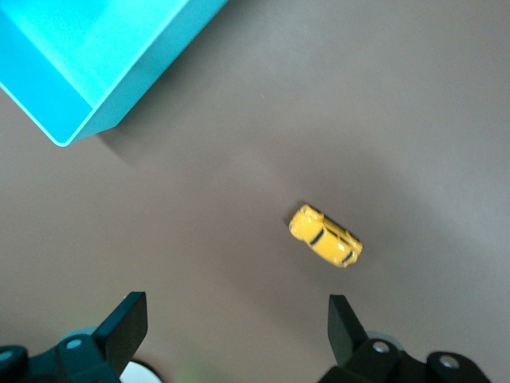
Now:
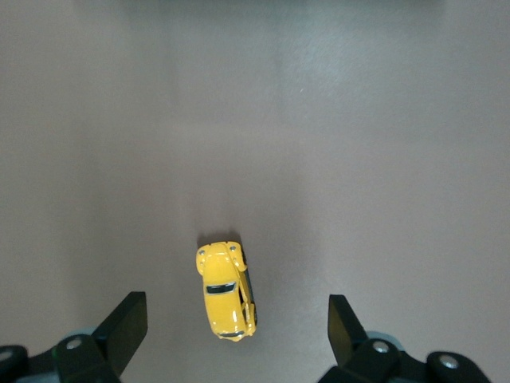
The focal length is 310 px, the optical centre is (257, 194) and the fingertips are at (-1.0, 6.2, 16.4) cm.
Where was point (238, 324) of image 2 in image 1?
[347, 249]
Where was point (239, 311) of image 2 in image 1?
[341, 242]
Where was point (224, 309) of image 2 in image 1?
[330, 246]
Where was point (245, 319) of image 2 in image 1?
[348, 243]
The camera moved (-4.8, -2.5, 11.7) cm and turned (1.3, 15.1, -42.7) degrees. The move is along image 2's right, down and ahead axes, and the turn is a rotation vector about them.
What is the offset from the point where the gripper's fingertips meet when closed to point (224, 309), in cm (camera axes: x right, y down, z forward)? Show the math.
Match in image 1: (330, 246)
Lens distortion: small
Corrected for the turn = (330, 246) rotated by (-1.3, -15.1, 42.7) degrees = (198, 259)
Parallax in y = 259 - 309 = -50 px
Pixels from centre = 259 - 194 = 65 px
Depth = (focal length · move down - pixels from centre · move ahead) / parallax = (310 · (-2.5) - 65 · 11.7) / (-50) = (-775 - 760.5) / (-50) = -1535.5 / (-50) = 30.7 cm
Right of the camera = (x - centre x) · depth / focal length = (224 - 257) · 30.7 / 310 = -3.3 cm
Down from the camera = (y - centre y) · depth / focal length = (309 - 194) · 30.7 / 310 = 11.4 cm
Offset = (right, down, depth) - fingertips = (-3.3, 11.4, 30.7) - (-1.0, 6.2, 16.4) = (-2.3, 5.2, 14.3) cm
Would the fingertips close on that exact spot? no
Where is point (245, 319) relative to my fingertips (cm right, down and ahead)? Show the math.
Match in image 1: (348, 243)
Lens distortion: small
Corrected for the turn = (348, 243) rotated by (-1.3, -15.1, 42.7) degrees = (213, 268)
Parallax in y = 268 - 319 = -51 px
Pixels from centre = 268 - 194 = 74 px
Depth = (focal length · move down - pixels from centre · move ahead) / parallax = (310 · (-2.5) - 74 · 11.7) / (-51) = (-775 - 865.8) / (-51) = -1640.8 / (-51) = 32.2 cm
Right of the camera = (x - centre x) · depth / focal length = (245 - 257) · 32.2 / 310 = -1.2 cm
Down from the camera = (y - centre y) · depth / focal length = (319 - 194) · 32.2 / 310 = 13.0 cm
Offset = (right, down, depth) - fingertips = (-1.2, 13.0, 32.2) - (-1.0, 6.2, 16.4) = (-0.2, 6.8, 15.8) cm
Would the fingertips close on that exact spot? no
